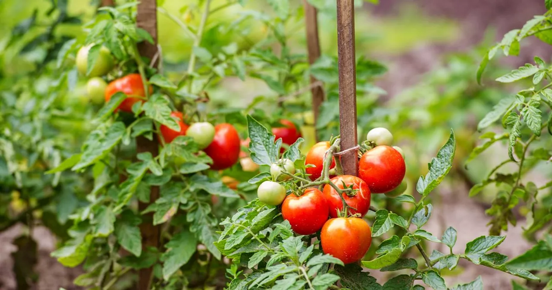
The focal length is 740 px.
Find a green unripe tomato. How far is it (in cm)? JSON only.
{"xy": [98, 65], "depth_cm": 114.4}
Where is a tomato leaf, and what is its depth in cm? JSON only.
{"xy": [437, 167], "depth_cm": 90.3}
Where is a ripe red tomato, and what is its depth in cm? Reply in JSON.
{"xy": [346, 238], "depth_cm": 86.2}
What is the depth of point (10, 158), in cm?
134.7
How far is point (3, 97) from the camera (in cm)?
144.6
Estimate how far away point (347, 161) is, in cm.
94.1
